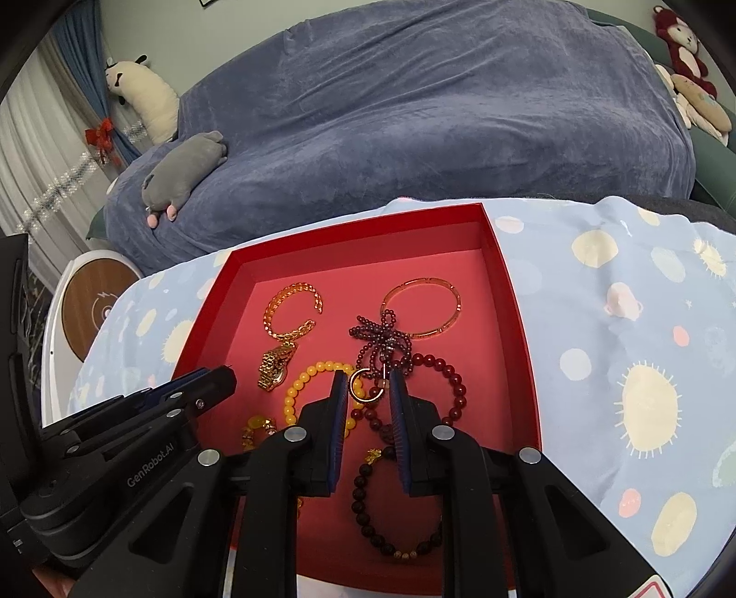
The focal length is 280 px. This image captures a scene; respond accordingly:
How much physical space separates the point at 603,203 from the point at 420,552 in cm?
34.9

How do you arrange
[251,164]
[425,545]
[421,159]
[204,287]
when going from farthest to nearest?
1. [251,164]
2. [421,159]
3. [204,287]
4. [425,545]

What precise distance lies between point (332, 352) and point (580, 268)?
216 millimetres

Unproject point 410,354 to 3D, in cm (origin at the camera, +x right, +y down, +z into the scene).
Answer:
(2.7, 3.0, 18.9)

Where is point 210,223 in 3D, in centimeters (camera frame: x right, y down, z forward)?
(-51.2, -27.7, 78.9)

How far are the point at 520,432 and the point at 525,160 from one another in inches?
26.82

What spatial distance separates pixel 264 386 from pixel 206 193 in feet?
2.903

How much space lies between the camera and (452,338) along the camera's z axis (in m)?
0.191

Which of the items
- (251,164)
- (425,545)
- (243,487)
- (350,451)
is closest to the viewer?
(243,487)

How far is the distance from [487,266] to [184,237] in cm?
98.6

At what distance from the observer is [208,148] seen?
903 mm

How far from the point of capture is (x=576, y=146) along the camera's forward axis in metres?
0.491

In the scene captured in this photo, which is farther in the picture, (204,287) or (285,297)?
(204,287)

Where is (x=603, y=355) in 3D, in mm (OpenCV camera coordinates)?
(157, 31, 142)

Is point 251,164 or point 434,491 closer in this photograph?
point 434,491

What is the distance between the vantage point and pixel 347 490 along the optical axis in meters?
0.147

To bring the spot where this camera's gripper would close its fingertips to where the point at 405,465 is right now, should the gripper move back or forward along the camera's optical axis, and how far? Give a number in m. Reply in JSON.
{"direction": "back", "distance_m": 0.060}

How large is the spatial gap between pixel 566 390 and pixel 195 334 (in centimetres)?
28.1

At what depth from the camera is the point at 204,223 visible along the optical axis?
79.3cm

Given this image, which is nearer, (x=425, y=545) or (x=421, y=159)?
(x=425, y=545)

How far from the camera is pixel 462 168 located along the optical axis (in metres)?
0.606

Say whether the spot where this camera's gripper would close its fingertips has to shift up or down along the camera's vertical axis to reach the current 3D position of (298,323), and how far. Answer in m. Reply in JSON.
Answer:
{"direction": "up", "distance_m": 0.025}

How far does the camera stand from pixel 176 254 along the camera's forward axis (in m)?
0.865

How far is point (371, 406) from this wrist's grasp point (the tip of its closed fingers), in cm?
5.4

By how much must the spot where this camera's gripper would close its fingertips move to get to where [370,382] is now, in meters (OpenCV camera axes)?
(-0.001, 0.013, 0.060)

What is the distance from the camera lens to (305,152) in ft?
2.316

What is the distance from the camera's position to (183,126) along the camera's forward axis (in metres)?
1.039
